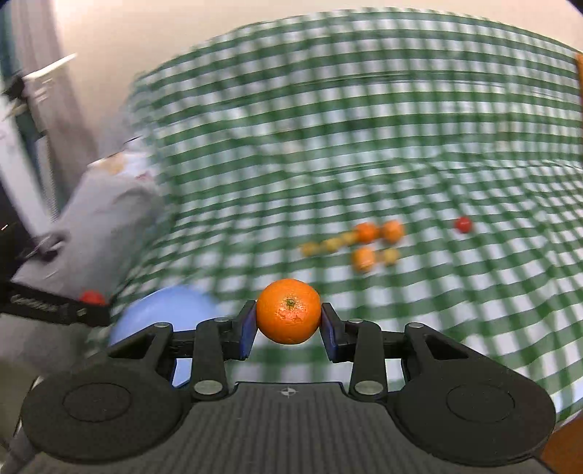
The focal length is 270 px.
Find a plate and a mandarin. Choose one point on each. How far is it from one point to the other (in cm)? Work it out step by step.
Plate: pixel (171, 310), depth ≈ 41.7 cm
Mandarin: pixel (289, 311), depth ≈ 12.5 cm
Offset across the image ≈ 21.4 cm
Depth offset = 41.7 − 12.5 = 29.2 cm
Total distance = √(offset across the image² + depth offset²) = √(21.4² + 29.2²) = 36.2 cm
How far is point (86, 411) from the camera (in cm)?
3.7
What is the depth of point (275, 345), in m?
0.345
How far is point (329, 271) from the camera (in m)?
0.436
